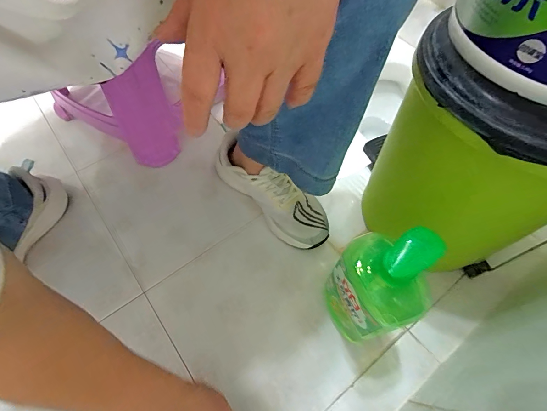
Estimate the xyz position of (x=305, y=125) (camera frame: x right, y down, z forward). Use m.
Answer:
(0.038, -0.097, 0.378)

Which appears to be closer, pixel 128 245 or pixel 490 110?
pixel 490 110

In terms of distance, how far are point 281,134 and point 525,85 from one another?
25.0 centimetres

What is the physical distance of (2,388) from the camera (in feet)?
0.714

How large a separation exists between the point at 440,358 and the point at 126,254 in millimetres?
532

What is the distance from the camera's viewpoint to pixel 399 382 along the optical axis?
0.446m

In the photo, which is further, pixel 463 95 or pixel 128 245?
pixel 128 245

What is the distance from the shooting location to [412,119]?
37.8cm

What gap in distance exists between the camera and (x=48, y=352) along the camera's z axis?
0.806ft

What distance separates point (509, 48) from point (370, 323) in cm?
29.4

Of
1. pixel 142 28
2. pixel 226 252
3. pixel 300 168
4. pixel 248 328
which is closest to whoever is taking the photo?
pixel 142 28

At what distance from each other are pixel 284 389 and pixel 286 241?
223mm

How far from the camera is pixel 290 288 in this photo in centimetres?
51.4

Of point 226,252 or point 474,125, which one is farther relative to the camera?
point 226,252

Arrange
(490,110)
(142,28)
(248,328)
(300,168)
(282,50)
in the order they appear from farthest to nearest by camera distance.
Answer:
(248,328), (300,168), (490,110), (142,28), (282,50)

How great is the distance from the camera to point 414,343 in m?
0.473

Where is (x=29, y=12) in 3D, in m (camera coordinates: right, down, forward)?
(-0.113, -0.089, 0.139)

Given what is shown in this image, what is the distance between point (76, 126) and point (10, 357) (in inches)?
23.82

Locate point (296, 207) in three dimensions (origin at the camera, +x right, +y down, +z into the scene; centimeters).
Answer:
(3.8, 0.4, 53.3)

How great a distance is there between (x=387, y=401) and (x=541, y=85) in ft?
1.361

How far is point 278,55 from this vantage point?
16.1 cm

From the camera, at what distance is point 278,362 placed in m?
0.458

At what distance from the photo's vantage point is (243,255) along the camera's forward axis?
0.543 m
